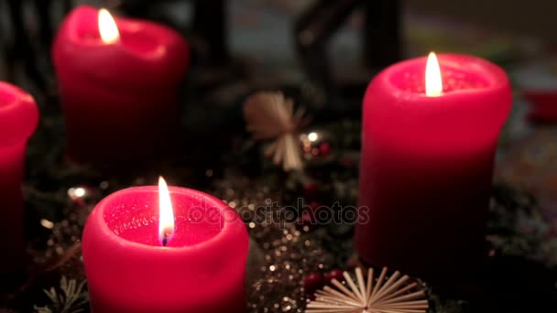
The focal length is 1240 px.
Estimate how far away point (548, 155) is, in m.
0.800
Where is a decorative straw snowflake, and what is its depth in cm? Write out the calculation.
Position in the image: (276, 126)
Opposite edges: (258, 92), (296, 168)
Apparent size = sqrt((296 - 258)^2 + (168 - 92)^2) = 85 px
True size: about 4.7 cm
Depth = focal length * true size / apparent size = 1240 * 4.7 / 85 = 68.6 cm
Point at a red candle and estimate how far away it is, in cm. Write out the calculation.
Position in the image: (431, 164)
Opposite edges: (412, 274), (447, 54)
Apparent size = sqrt((447 - 412)^2 + (274 - 54)^2) = 223 px
True size: about 10.4 cm
Depth = focal length * true size / apparent size = 1240 * 10.4 / 223 = 57.8 cm
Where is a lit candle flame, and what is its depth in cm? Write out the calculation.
Position in the image: (165, 213)
Opposite edges: (162, 178), (166, 244)
Apparent size = sqrt((166 - 162)^2 + (244 - 178)^2) = 66 px
True size: about 2.8 cm
Depth = focal length * true size / apparent size = 1240 * 2.8 / 66 = 52.6 cm
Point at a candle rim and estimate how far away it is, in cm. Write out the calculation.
Position in the image: (172, 189)
Opposite edges: (92, 215), (242, 221)
Apparent size = sqrt((242 - 92)^2 + (221 - 215)^2) = 150 px
True size: about 6.3 cm
Depth = focal length * true size / apparent size = 1240 * 6.3 / 150 = 52.1 cm
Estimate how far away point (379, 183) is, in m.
0.585
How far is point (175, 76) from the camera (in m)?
0.673
